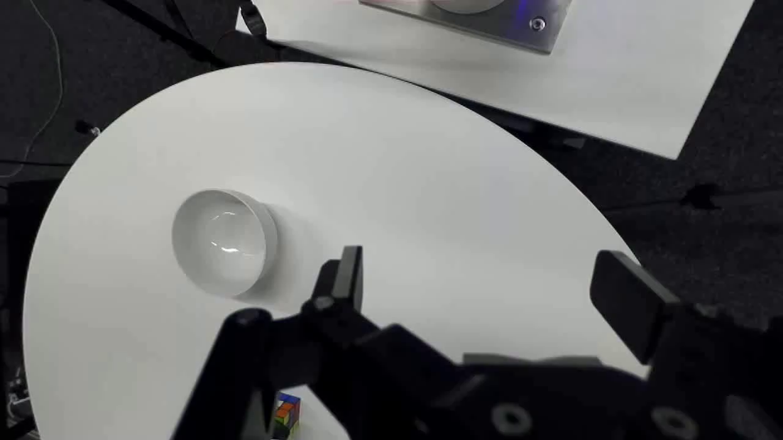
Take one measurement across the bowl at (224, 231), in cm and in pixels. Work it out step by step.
Real size ≈ 15.3 cm
Edge pixels: (172, 229), (274, 255)
Apparent size = √((274 - 172)² + (255 - 229)²) = 105 px
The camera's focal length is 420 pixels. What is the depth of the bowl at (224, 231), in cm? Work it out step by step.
Distance = focal length × real size / apparent size = 420 × 15.3 / 105 = 61.2 cm
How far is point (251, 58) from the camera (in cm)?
147.7
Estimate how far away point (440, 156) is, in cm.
55.1
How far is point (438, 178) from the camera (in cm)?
55.6
